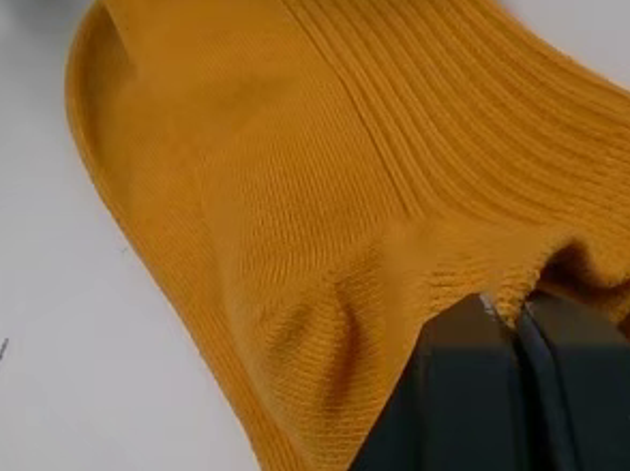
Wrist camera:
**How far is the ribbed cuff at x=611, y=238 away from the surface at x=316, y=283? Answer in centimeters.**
Estimated: 5.0 cm.

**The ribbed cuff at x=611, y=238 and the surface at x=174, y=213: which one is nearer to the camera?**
Should be the ribbed cuff at x=611, y=238.

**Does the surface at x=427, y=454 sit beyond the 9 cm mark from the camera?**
no

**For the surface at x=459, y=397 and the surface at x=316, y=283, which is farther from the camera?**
I'd go with the surface at x=316, y=283.

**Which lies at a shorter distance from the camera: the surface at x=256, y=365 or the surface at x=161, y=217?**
The surface at x=256, y=365 is nearer.

